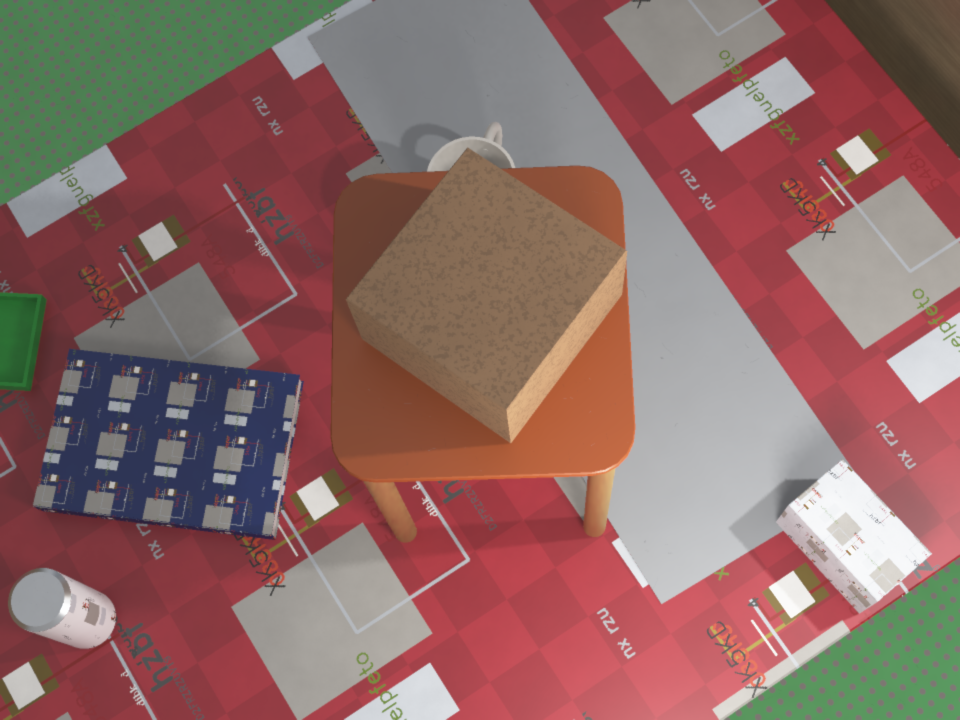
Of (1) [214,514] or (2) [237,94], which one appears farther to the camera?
(2) [237,94]

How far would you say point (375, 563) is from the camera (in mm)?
1300

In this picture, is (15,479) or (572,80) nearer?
(15,479)

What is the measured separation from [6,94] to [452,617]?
162.6 cm

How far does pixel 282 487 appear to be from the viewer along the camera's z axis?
1325 millimetres

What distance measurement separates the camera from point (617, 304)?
1.030 m

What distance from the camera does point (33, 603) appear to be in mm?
1170

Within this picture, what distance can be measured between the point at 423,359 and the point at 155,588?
19.14 inches

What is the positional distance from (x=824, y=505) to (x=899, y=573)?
8.3cm

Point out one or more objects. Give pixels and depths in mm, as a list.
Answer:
- can (61, 608): 1167 mm
- box (852, 536): 1205 mm

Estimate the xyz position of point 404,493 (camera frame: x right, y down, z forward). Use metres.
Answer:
(-0.071, 0.125, 1.319)

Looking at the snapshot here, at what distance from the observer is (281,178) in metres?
1.425

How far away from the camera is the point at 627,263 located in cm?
137.6

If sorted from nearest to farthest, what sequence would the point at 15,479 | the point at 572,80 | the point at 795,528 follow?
the point at 795,528 → the point at 15,479 → the point at 572,80

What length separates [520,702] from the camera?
49.43 inches

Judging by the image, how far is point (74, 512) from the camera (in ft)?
4.311

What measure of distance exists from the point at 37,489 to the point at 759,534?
0.669 meters

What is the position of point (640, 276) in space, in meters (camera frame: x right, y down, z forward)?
(0.156, -0.081, 1.371)
